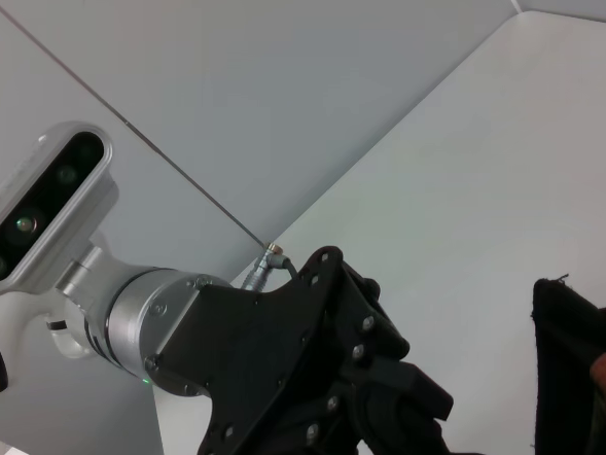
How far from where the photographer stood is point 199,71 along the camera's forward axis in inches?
24.85

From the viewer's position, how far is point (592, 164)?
51.0 cm

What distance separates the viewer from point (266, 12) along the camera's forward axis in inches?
24.73

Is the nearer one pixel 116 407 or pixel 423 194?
pixel 423 194

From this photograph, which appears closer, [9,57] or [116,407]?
[9,57]

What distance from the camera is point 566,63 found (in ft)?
2.017

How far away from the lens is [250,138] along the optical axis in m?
0.682

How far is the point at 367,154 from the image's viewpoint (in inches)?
28.96

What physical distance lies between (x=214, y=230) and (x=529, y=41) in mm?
403

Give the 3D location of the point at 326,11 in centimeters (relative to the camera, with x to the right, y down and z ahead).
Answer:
(2.5, -22.4, 64.9)

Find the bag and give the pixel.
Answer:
(576, 366)

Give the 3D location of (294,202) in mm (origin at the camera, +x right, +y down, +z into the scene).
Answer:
(-10, -30, 738)

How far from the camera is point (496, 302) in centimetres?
48.0

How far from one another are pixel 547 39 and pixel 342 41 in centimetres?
21.4

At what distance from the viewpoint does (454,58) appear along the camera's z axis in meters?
0.728

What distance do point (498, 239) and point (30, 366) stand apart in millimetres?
533

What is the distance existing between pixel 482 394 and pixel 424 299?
0.110 meters

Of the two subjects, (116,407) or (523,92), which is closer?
(523,92)
